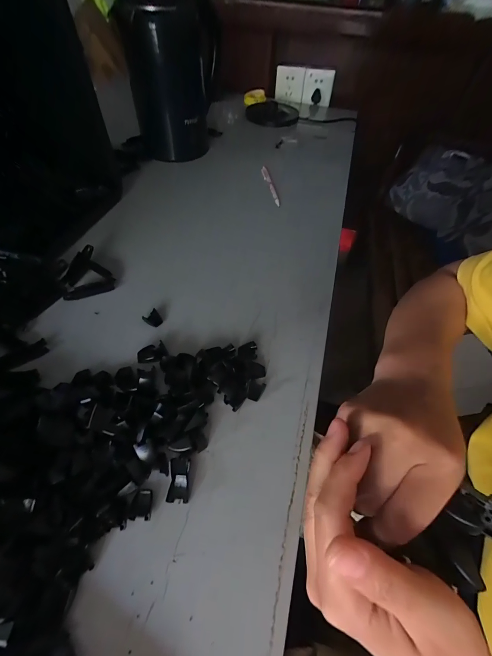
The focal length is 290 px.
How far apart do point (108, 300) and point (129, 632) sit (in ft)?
1.088

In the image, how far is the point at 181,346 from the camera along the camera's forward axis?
353 mm

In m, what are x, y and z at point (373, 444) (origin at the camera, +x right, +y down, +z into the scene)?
(0.074, 0.068, 0.168)

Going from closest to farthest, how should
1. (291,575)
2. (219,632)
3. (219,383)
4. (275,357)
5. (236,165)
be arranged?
1. (219,632)
2. (291,575)
3. (219,383)
4. (275,357)
5. (236,165)

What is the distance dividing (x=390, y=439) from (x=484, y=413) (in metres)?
0.585

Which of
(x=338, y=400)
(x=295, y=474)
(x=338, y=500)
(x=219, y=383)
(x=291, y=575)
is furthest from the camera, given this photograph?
(x=338, y=400)

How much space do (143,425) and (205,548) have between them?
0.118 metres

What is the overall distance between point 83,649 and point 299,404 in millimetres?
250

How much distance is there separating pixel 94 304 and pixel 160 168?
1.378 feet

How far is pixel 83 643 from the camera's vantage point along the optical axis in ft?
0.664

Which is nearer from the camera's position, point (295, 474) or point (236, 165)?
point (295, 474)

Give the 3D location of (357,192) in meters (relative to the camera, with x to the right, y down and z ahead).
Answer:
(0.403, -0.492, 1.047)

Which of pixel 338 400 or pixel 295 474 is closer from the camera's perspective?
pixel 295 474

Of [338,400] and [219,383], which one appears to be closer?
[219,383]

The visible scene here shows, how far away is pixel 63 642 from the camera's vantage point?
0.654 ft

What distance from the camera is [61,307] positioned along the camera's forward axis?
381 mm

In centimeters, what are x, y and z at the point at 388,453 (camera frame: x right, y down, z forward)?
(8.0, 7.0, 16.1)

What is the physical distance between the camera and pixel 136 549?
0.773ft

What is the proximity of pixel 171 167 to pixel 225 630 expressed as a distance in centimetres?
75.2

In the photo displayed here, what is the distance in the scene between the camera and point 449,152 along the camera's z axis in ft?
2.781

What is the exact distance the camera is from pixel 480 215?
816mm

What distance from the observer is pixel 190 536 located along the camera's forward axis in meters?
0.244

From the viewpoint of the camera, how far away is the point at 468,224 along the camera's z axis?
825 millimetres
